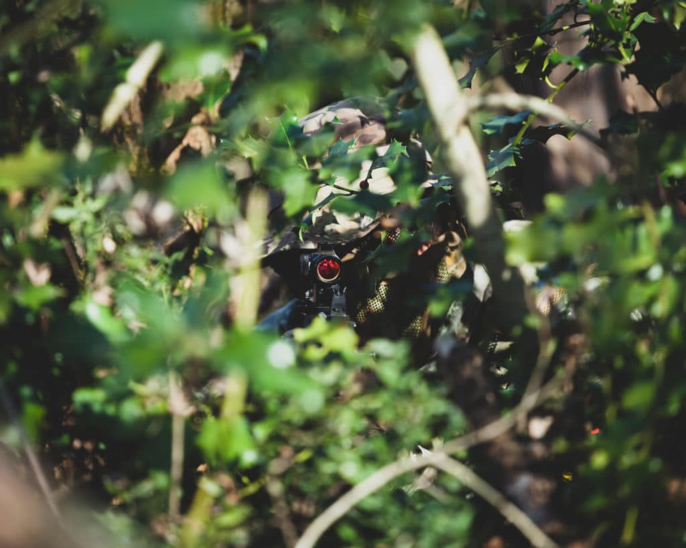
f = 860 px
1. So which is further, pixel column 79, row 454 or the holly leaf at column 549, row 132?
the holly leaf at column 549, row 132
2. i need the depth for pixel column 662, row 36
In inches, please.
roughly 29.5in
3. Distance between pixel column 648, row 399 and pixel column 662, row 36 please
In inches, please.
roughly 15.1in
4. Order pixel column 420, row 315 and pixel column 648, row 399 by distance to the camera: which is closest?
pixel column 648, row 399
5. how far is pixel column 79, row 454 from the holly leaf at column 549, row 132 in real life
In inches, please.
roughly 20.5in
